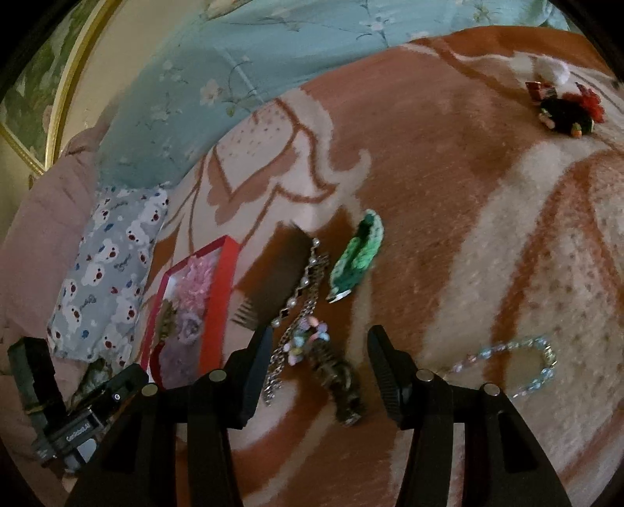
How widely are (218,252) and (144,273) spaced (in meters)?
0.365

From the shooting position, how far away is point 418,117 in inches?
9.29

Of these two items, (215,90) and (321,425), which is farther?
(215,90)

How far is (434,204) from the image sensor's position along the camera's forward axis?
0.185 m

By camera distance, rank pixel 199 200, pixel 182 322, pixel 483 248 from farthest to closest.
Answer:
pixel 199 200 → pixel 182 322 → pixel 483 248

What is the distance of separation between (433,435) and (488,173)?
0.202 meters

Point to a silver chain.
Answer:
(312,290)

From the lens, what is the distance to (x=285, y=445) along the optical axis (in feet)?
0.554

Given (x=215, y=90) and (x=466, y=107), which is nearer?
(x=466, y=107)

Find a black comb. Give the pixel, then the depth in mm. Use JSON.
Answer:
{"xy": [277, 281], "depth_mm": 272}

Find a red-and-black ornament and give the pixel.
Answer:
(565, 109)

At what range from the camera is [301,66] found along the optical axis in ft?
1.116

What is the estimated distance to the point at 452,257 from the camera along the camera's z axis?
0.155 meters

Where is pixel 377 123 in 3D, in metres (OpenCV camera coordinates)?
(0.083, -0.197, 0.279)

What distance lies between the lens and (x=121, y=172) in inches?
20.55

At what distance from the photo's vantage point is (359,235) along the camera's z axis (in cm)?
22.2

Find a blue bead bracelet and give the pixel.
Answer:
(518, 362)

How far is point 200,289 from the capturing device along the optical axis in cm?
29.6

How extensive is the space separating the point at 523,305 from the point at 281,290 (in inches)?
8.98

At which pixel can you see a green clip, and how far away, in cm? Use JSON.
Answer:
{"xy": [357, 255], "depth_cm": 20.8}

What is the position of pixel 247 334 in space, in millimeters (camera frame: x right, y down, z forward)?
(-77, 73, 256)

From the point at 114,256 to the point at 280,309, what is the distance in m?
0.511
